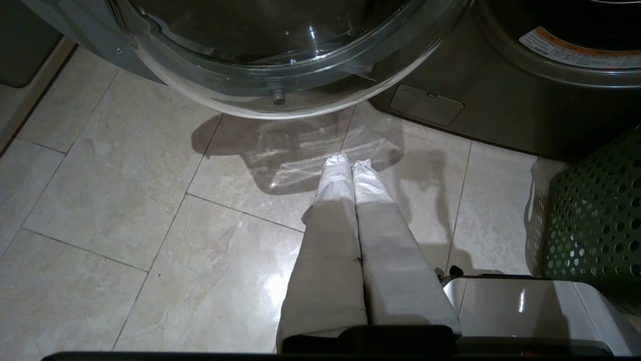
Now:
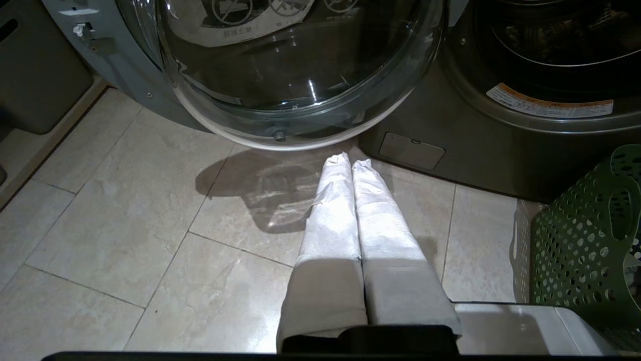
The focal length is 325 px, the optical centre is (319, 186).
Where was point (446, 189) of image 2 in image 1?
[461, 146]
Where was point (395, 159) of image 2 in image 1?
[407, 113]
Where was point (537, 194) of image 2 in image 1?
[560, 151]
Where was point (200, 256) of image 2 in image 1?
[200, 219]
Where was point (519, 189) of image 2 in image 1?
[541, 147]
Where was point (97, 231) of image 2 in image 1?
[92, 193]
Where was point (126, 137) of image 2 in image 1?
[113, 89]
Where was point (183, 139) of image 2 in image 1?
[174, 92]
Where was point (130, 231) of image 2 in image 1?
[126, 193]
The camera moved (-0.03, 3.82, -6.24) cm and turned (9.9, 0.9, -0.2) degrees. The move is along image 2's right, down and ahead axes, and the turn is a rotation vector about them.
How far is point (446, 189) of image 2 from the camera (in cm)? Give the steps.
Match in image 1: (461, 146)
Lens distortion: small
Corrected for the turn = (461, 146) rotated by (-9.9, -0.9, 0.2) degrees = (454, 203)
Parallax in y = 203 − 189 = 14 px
Pixels from centre = 203 − 186 = 17 px
Depth = (focal length × move down − pixels from centre × move ahead) ÷ parallax = (325 × 3.82 − 17 × (-6.24)) ÷ 14 = (1241.5 − (-106.08)) ÷ 14 = 1347.58 ÷ 14 = 96.3 cm
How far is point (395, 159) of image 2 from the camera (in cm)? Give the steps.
Match in image 1: (407, 113)
Lens distortion: small
Corrected for the turn = (407, 113) rotated by (-9.9, -0.9, 0.2) degrees = (400, 171)
Parallax in y = 171 − 159 = 12 px
Pixels from centre = 171 − 186 = -15 px
Depth = (focal length × move down − pixels from centre × move ahead) ÷ parallax = (325 × 3.82 − (-15) × (-6.24)) ÷ 12 = (1241.5 − 93.6) ÷ 12 = 1147.9 ÷ 12 = 95.7 cm
